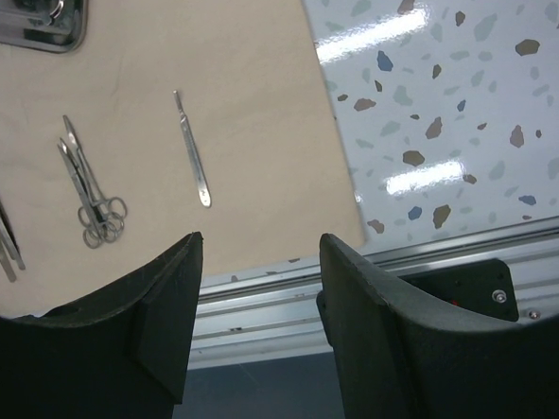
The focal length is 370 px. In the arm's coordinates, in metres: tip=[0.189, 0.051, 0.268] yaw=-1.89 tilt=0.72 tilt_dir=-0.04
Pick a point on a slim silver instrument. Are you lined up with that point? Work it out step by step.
Slim silver instrument: pixel (192, 149)
Where the gripper would land, going straight down: (321, 169)
Offset right in the image: about -0.144 m
Offset up in the image: about 0.020 m
Image right, in the arm's axes = (cos(yaw), sin(yaw)) = (cos(-1.89), sin(-1.89)) = (-0.314, -0.949)
Image up, in the arm's axes = (-sin(yaw), cos(yaw)) = (0.949, -0.314)
Move = offset right * image right + offset up * image up = -0.144 * (-0.314, -0.949) + 0.020 * (0.949, -0.314) = (0.064, 0.130) m
Goal = tip + move = (0.189, 0.051) + (0.064, 0.130) = (0.253, 0.181) m
Length of the move = sqrt(0.064^2 + 0.130^2) = 0.145 m
Lined up (within 0.02 m)? 0.145 >= 0.02, so no
